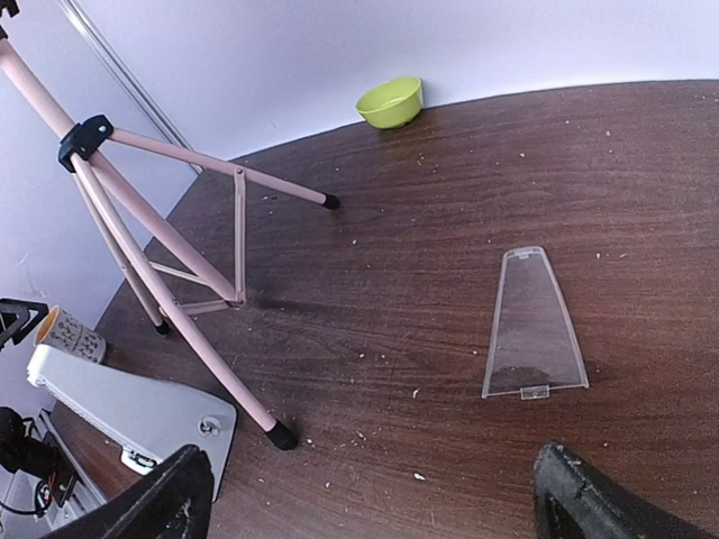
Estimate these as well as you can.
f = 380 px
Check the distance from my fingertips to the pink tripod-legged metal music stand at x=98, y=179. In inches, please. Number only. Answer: 12.8
